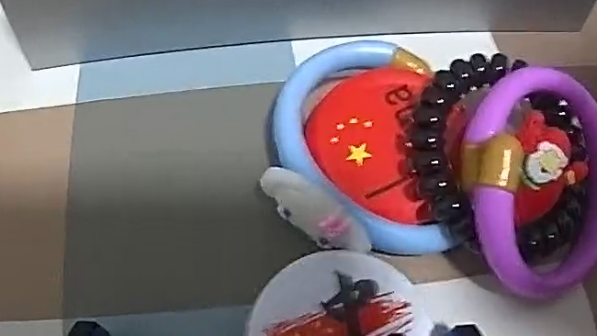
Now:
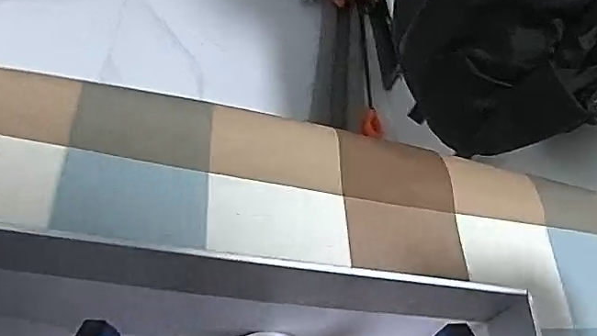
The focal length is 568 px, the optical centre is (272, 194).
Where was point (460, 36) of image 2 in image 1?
out of view
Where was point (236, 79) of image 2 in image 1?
out of view
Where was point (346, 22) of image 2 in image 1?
out of view
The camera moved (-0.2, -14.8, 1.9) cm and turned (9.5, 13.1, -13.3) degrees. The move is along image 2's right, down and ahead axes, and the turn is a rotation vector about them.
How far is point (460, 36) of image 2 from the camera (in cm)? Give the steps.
Match in image 1: out of view, so can't triangulate
Estimated depth ≈ 46.4 cm
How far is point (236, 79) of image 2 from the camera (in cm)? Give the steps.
Match in image 1: out of view, so can't triangulate
Estimated depth ≈ 88.5 cm
